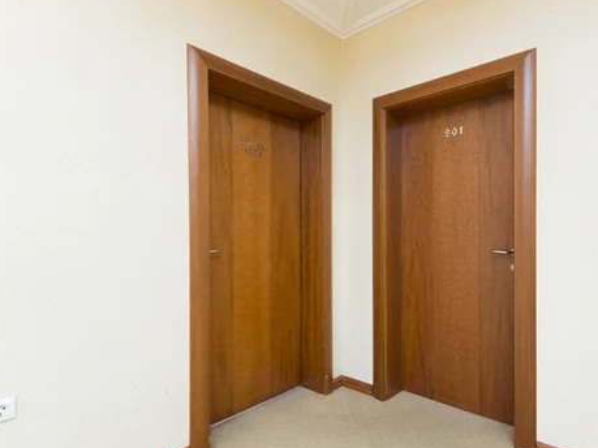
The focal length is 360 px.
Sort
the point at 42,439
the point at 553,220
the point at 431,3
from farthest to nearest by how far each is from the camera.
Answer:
the point at 431,3, the point at 553,220, the point at 42,439

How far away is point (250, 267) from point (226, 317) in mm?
360

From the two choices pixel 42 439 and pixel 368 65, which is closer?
pixel 42 439

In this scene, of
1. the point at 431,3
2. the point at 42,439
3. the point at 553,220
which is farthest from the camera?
the point at 431,3

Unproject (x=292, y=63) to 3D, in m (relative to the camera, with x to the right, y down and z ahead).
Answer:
(-0.04, -1.08, 2.45)

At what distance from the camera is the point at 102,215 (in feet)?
5.42

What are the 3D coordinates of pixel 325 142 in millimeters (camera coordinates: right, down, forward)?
(202, -612, 2716)

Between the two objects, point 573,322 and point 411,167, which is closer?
point 573,322

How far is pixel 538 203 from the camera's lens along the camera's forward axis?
182 centimetres

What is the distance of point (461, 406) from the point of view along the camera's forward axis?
7.63 feet

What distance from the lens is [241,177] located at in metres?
2.44

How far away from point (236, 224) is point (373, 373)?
4.71 feet

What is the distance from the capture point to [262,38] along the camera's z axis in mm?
2265

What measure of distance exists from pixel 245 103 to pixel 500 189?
68.5 inches

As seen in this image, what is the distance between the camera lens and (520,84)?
1.88 m

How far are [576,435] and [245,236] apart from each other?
212cm

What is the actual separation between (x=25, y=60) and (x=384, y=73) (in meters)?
2.03

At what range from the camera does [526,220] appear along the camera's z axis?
185cm

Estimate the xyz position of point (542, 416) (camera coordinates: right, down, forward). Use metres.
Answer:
(1.27, 1.00, 1.80)

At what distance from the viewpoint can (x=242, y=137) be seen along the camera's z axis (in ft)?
8.04

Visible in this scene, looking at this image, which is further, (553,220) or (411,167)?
(411,167)

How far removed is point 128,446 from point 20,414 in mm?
474

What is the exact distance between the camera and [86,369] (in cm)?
160
